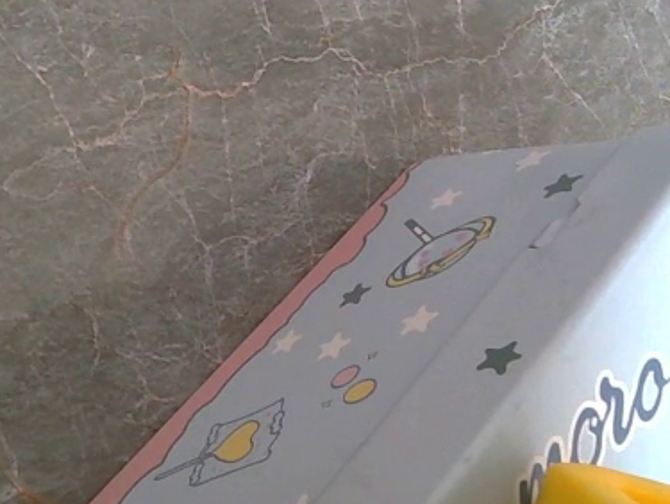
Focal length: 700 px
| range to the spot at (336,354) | 12.7 centimeters. |
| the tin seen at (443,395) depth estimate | 10.2 centimeters. |
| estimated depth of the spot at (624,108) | 22.0 centimeters. |
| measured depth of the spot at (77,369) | 13.6 centimeters. |
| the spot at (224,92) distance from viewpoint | 15.0 centimeters. |
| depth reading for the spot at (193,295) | 14.9 centimeters. |
